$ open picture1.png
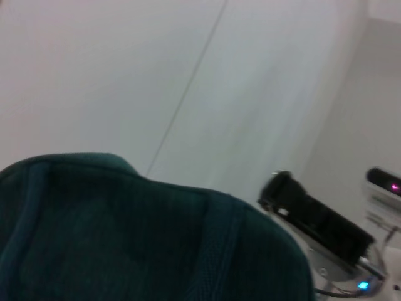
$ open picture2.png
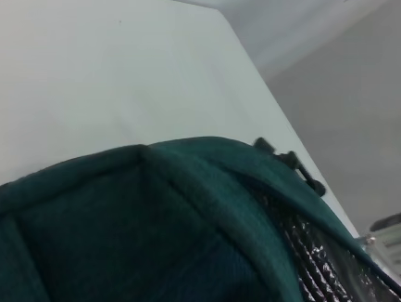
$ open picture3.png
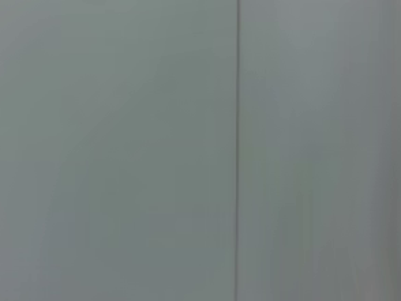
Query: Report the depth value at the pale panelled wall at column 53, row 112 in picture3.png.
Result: 51.9 cm
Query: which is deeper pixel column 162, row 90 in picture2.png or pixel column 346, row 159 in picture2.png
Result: pixel column 346, row 159 in picture2.png
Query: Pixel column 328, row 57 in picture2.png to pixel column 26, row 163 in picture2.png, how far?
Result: 130.3 cm
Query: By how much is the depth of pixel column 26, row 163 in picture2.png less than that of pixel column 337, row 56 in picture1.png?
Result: 95.7 cm
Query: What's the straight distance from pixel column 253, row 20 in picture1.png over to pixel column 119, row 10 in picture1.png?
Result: 37.6 cm
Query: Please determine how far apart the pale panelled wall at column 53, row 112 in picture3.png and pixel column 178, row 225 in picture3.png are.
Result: 15.3 cm
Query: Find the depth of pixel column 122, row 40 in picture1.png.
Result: 53.6 cm
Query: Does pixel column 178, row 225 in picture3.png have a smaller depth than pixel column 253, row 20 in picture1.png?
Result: yes
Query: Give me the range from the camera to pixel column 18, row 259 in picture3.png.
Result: 49.5 cm
